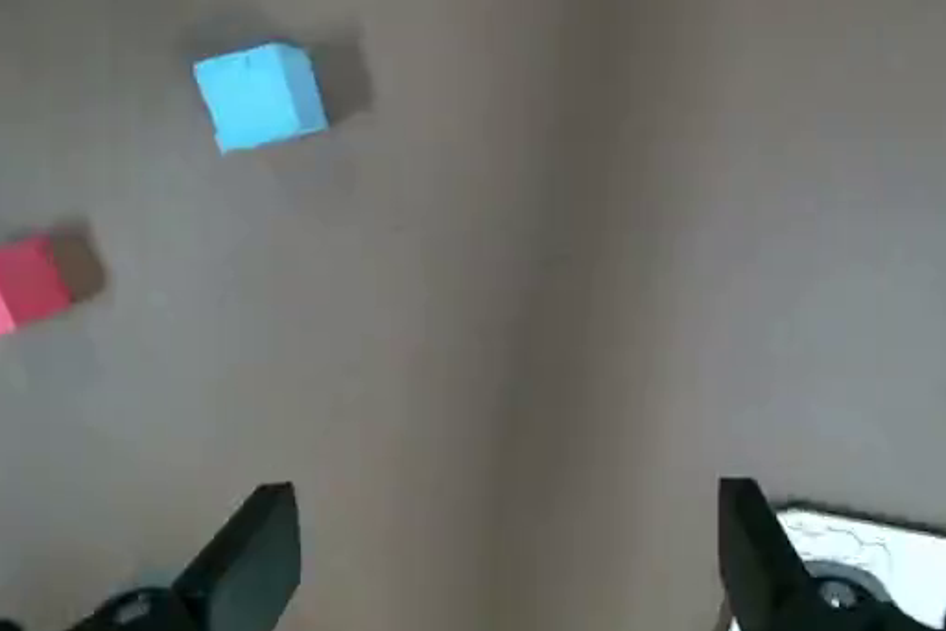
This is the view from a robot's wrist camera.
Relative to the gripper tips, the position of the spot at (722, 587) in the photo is lower.
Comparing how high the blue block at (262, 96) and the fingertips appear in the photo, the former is higher.
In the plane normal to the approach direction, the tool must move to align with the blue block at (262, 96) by 190mm to the left and 109mm up.
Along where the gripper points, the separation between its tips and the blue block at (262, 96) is 340mm.
